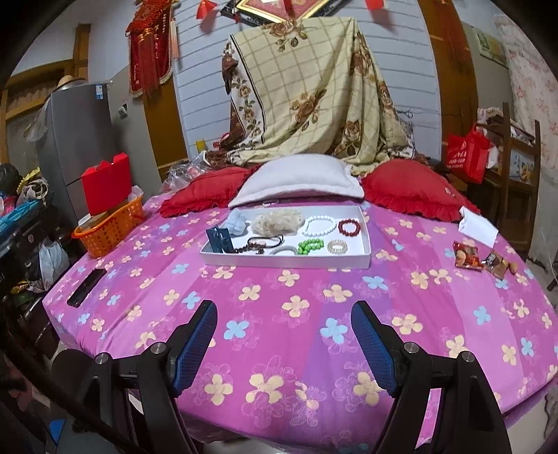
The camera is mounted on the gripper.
Depth of the spot at x=422, y=330 from the viewer (centimeters)? A rough figure will do.
23
Work out how far the spot at x=413, y=275 is from the camera's viewpoint. (Unit: centimeters) A rough figure will do.
32
How do the spot at x=212, y=279 and the spot at x=264, y=150 compare, which is closer to the camera?
spot at x=212, y=279
Check which of the spot at x=166, y=236 and the spot at x=213, y=272 is farther from the camera.
spot at x=166, y=236
Now find how far the spot at x=166, y=236 is from the spot at x=422, y=330. (Unit: centimeters) A rough figure will do.
67
Find the distance between the spot at x=413, y=275 and the spot at x=212, y=279. (Unit: centimeters) A rough figure will do.
37
What's the depth to the spot at x=115, y=176 (centimeters)? A rough figure will do.
54
